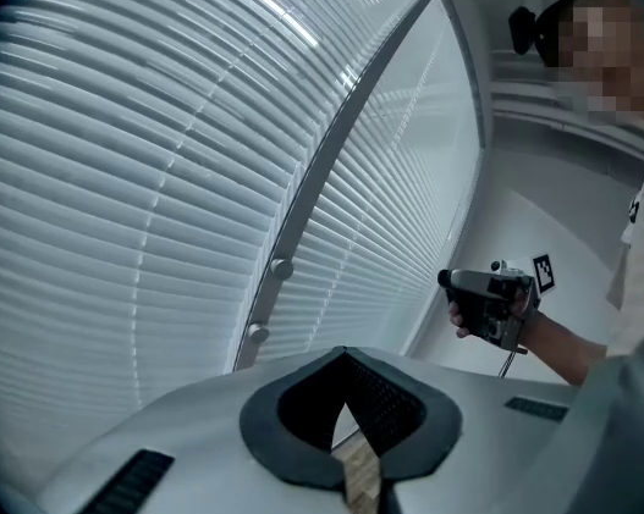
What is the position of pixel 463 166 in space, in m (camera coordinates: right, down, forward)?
(0.771, -0.512, 0.789)

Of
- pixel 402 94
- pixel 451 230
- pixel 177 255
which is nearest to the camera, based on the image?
pixel 177 255

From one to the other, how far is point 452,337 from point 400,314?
82.1 cm

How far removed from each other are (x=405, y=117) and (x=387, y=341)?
0.865 metres

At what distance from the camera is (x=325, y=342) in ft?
1.486

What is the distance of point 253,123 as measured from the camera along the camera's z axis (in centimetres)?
20.7

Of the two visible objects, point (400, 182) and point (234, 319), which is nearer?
point (234, 319)

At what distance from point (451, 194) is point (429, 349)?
1.180 metres

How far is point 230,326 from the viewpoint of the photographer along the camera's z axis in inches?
10.91

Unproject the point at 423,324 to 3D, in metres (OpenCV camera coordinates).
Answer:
(0.681, 0.461, 1.096)

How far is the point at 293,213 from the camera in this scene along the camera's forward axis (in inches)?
10.04

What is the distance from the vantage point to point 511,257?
3.180 feet

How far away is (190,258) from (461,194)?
1255mm

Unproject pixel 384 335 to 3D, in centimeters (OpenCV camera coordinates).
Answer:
(26.1, 33.6, 72.0)

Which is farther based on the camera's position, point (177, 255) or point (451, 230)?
point (451, 230)

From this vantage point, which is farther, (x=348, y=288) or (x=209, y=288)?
(x=348, y=288)

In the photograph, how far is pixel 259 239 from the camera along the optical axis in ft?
0.881

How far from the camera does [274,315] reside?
321 mm

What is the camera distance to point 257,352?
0.940 ft

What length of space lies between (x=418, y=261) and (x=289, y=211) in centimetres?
64.7

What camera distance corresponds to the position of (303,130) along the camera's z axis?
248 millimetres

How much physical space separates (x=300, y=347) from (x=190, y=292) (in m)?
0.264

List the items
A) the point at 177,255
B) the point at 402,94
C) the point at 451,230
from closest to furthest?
1. the point at 177,255
2. the point at 402,94
3. the point at 451,230
